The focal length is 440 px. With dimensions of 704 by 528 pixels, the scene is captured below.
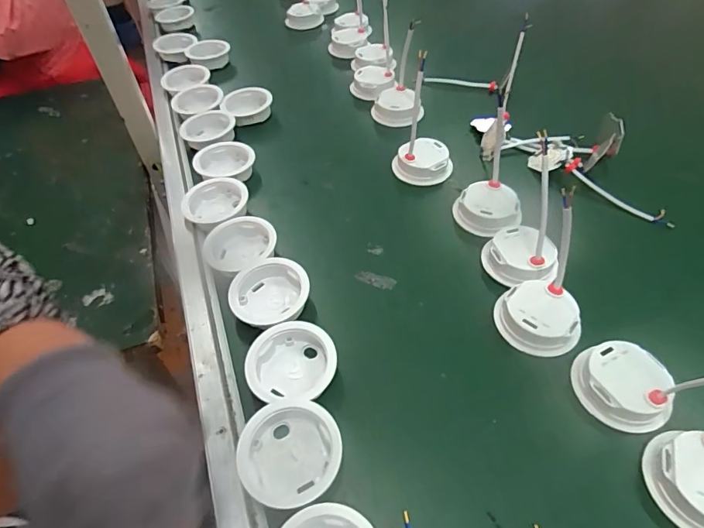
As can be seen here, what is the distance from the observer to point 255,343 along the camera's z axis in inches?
14.79

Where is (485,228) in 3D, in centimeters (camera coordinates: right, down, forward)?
(14.0, -3.7, 46.8)

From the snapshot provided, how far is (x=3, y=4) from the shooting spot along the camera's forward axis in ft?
2.209

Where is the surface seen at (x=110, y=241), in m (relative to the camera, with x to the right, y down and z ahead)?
(-0.285, -0.027, 0.525)

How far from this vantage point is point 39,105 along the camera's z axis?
0.724 metres

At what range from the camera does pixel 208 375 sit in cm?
37.3

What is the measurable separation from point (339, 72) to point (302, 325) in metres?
0.526

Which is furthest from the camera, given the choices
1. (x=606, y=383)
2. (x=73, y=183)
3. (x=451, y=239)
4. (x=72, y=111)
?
(x=72, y=111)

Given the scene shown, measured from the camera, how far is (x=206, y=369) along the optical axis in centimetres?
37.6

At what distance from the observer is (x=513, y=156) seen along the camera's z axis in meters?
0.565

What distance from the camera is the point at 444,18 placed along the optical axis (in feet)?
5.487

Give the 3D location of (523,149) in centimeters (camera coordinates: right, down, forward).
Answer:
(21.5, -14.4, 56.0)

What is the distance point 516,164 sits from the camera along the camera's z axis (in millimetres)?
563

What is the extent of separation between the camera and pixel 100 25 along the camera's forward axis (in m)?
0.492

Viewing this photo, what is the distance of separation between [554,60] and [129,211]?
174.0 centimetres

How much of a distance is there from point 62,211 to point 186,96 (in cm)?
23.9

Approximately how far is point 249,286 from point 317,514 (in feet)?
0.699

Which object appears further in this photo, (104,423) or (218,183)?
(218,183)

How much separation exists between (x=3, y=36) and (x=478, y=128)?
719mm

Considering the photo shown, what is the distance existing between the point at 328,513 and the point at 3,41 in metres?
0.821

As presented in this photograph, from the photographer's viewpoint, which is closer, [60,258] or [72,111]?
[60,258]

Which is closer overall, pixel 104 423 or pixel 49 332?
pixel 104 423

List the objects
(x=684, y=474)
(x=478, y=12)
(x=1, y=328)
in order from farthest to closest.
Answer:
(x=478, y=12), (x=684, y=474), (x=1, y=328)
